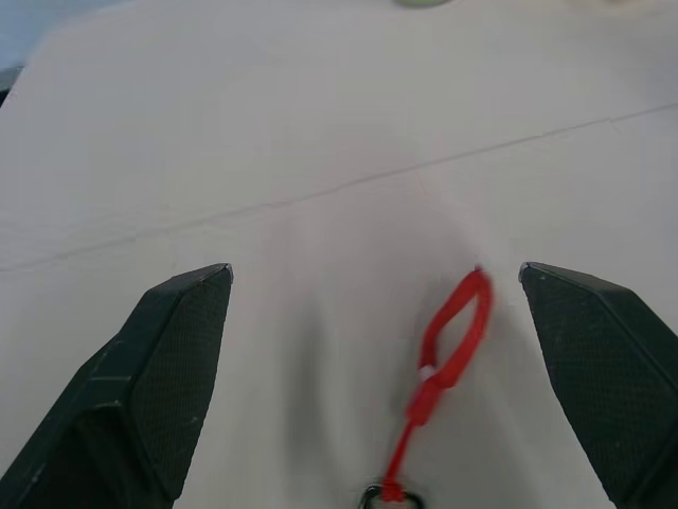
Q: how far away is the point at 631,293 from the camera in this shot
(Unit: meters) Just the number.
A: 0.072
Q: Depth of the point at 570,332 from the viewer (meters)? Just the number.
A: 0.080
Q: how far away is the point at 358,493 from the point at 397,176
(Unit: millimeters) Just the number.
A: 167
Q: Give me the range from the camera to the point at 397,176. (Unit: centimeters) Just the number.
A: 24.5
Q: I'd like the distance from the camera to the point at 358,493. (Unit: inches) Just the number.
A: 5.5
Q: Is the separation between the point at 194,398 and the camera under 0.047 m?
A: nope
